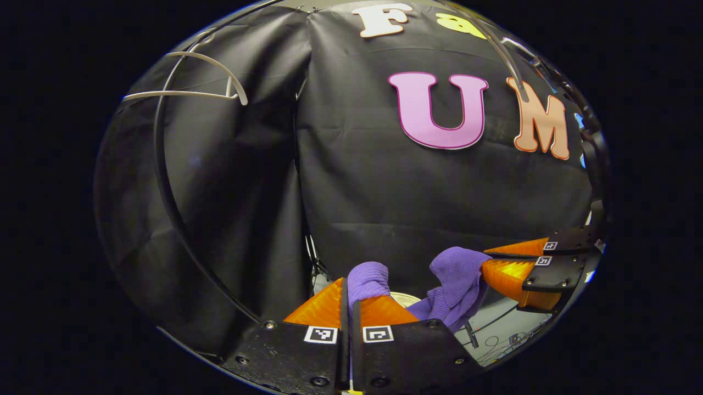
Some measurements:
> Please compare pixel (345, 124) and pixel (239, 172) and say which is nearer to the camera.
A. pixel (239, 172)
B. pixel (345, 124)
A.
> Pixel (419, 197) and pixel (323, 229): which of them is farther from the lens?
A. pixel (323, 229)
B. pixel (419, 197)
A.
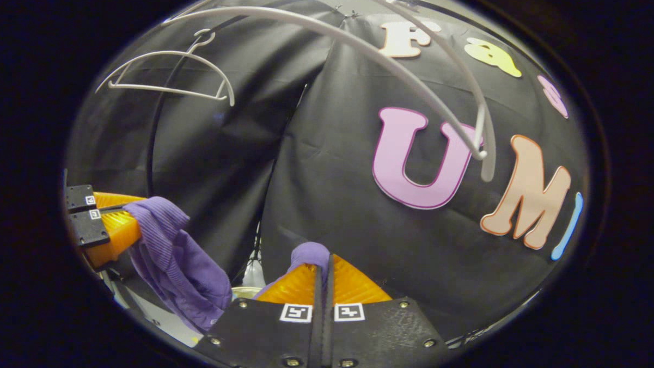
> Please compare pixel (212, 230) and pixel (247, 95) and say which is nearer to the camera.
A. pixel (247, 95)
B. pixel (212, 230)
A.
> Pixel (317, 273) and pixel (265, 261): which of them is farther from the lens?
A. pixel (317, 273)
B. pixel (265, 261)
B.
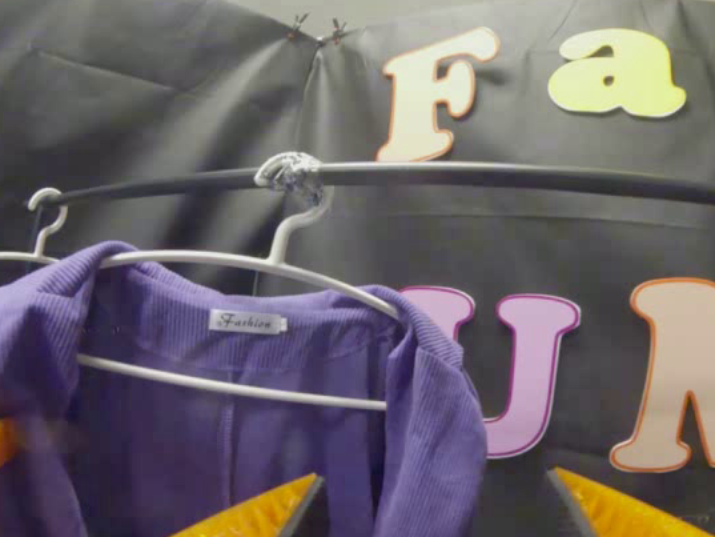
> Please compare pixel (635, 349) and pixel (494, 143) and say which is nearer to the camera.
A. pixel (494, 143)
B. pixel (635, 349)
B.
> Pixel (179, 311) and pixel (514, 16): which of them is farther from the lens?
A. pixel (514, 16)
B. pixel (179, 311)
A.
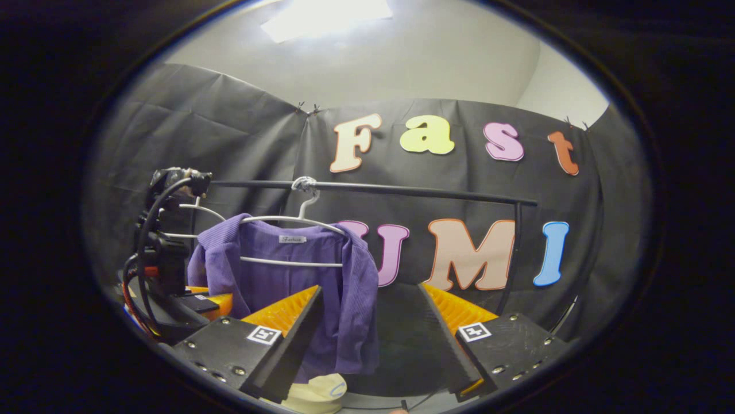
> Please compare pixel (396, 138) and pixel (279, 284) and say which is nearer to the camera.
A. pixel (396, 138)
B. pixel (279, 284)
B.
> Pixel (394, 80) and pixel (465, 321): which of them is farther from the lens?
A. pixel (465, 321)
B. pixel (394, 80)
B.
